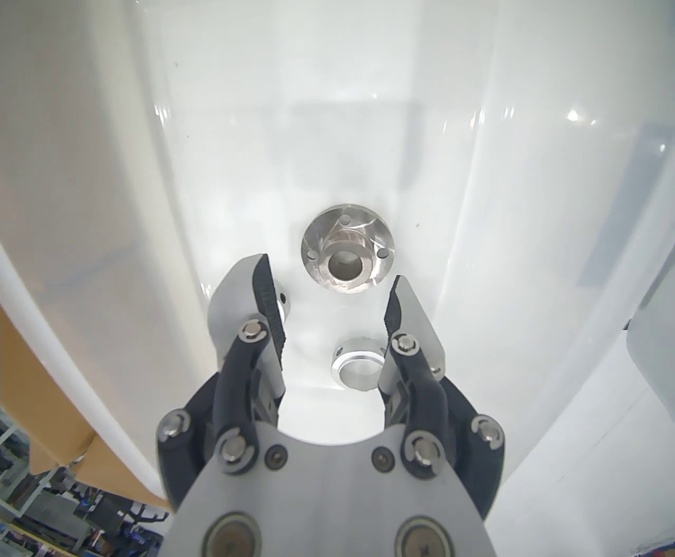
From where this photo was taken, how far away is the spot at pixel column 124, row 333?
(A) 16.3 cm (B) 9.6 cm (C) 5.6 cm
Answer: A
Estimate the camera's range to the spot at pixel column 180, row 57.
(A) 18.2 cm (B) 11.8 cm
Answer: B
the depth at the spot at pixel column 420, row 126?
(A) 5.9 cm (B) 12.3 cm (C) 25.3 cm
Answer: B
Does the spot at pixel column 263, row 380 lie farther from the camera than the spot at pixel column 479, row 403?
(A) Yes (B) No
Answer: B
